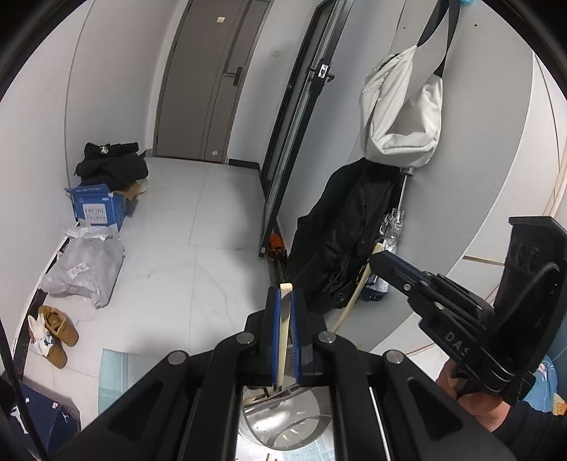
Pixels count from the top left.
Give me the range from the camera to the checked cloth located at <117, 372>.
Answer: 8.9 in
How much greater is the camera distance to the pale tiled floor located at <184, 220> than to the spot at pixel <310, 339>?
Answer: 47.6 in
Which is the more faraway one, the spot at pixel <445, 140> or the spot at pixel <406, 276>?
Answer: The spot at pixel <445, 140>
Distance of the spot at pixel <123, 349> from the lens?
Answer: 22.4 in
How far are the spot at pixel <445, 140> and the pale tiled floor located at <184, 220> from each other?
Answer: 53.9 in
